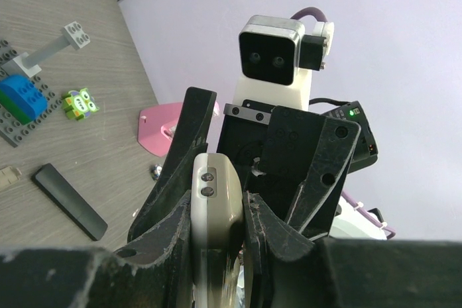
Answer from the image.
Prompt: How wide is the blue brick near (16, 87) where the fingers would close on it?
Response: 3.6 cm, roughly.

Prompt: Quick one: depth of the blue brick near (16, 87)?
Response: The camera is 39.7 cm from the blue brick near (16, 87).

